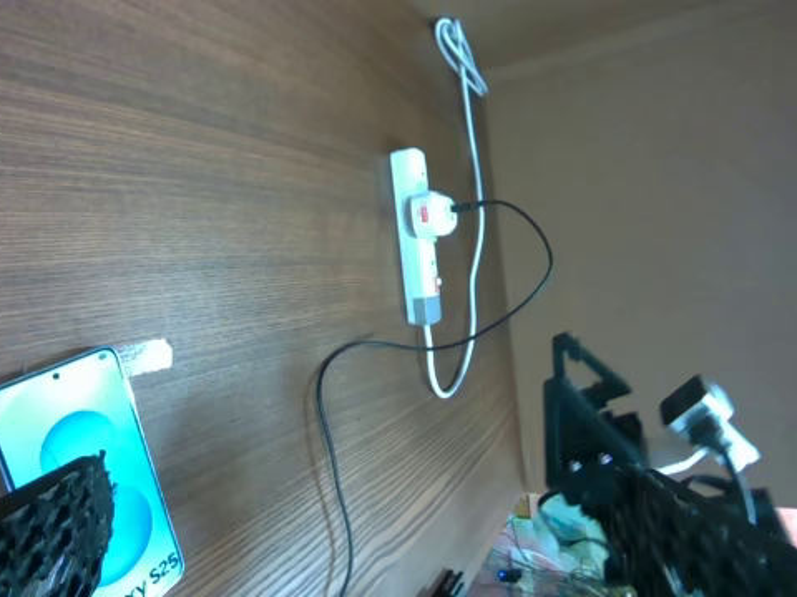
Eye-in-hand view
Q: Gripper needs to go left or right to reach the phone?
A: left
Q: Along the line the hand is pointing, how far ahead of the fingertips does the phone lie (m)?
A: 0.139 metres
